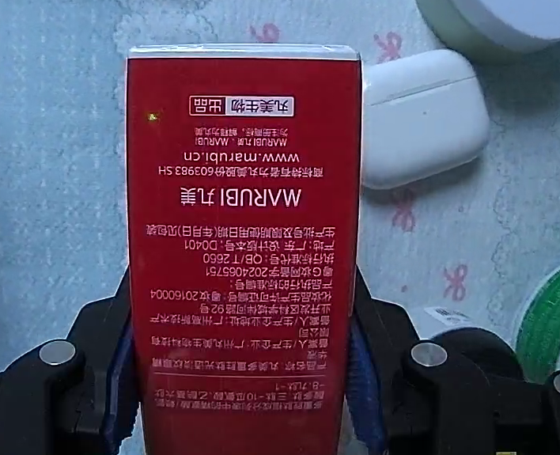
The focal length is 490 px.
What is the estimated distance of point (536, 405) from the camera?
2.88 inches

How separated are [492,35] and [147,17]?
0.13 meters

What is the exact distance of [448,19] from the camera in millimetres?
161

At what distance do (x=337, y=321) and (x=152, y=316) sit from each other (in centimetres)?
3.3

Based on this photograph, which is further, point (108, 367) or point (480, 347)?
point (480, 347)

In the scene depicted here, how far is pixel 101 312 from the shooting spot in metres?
0.09

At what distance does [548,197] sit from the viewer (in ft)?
0.62

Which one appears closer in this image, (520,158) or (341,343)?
(341,343)

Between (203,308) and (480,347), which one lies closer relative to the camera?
(203,308)

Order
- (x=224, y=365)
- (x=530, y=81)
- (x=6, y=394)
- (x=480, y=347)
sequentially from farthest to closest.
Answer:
1. (x=530, y=81)
2. (x=480, y=347)
3. (x=224, y=365)
4. (x=6, y=394)

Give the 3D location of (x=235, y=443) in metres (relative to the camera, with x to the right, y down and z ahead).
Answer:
(-0.008, 0.044, 0.091)

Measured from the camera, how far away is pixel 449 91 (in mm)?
161

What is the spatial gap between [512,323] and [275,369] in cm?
14.7

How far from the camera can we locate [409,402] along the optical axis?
0.07 m

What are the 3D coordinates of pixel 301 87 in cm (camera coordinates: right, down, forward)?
(0.4, -2.2, 7.6)

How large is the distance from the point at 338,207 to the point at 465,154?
106 millimetres

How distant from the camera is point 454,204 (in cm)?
18.4

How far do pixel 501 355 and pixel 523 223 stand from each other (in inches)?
2.58

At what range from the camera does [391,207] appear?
0.18 m

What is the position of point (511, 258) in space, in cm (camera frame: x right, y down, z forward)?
(9.7, 1.6, 18.9)

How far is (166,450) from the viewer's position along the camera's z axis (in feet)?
0.30

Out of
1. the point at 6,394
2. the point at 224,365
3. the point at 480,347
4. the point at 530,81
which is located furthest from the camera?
the point at 530,81
